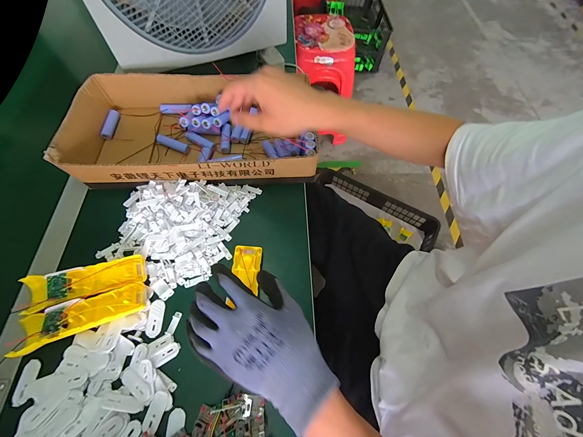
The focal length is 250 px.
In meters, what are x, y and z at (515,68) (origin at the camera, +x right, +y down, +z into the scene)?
(1.544, -1.038, 1.742)

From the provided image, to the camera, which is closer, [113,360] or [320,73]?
[113,360]

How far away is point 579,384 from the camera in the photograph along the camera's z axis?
7.60 inches

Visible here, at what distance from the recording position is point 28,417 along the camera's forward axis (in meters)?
0.290

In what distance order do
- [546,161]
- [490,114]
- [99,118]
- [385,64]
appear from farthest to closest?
[385,64] → [490,114] → [99,118] → [546,161]

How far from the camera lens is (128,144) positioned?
48.3cm

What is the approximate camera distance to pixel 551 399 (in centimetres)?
21.0

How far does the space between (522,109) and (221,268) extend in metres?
2.126

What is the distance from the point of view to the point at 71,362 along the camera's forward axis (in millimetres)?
326

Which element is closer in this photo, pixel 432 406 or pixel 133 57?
pixel 432 406

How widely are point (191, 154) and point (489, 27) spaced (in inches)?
103.84

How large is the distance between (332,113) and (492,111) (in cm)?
177.8

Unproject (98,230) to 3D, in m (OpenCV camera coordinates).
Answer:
(-0.339, 0.021, 0.443)

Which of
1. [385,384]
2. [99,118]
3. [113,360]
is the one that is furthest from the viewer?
[99,118]

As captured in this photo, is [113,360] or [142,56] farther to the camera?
[142,56]

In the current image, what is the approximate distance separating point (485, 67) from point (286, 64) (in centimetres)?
188.5

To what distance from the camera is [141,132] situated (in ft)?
1.630

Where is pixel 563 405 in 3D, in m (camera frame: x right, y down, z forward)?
(0.217, 0.149, 0.201)

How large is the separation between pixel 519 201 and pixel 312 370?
0.916 feet

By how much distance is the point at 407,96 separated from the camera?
5.527 ft

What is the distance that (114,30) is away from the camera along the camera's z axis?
1.466 feet

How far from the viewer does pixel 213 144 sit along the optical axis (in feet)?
1.609
